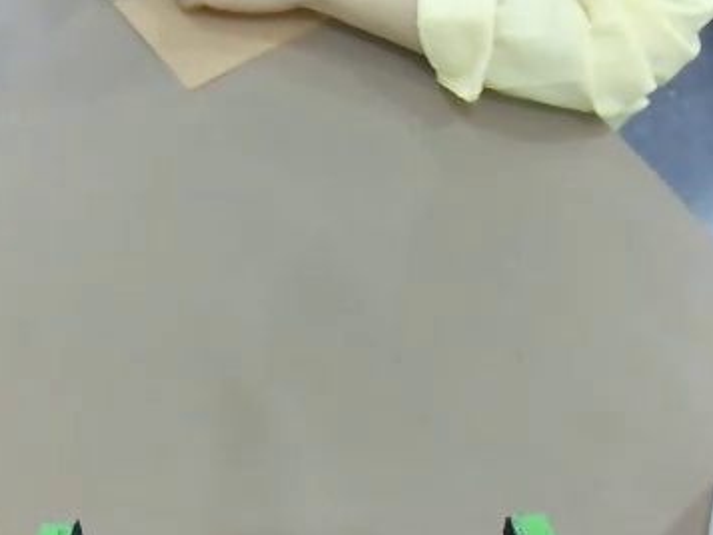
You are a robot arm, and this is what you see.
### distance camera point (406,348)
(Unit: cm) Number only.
48.7

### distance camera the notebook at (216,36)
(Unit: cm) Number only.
59.0

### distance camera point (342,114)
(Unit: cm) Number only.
56.4

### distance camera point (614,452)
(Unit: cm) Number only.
46.7

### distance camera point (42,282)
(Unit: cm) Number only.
48.6

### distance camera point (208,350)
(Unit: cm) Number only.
47.5

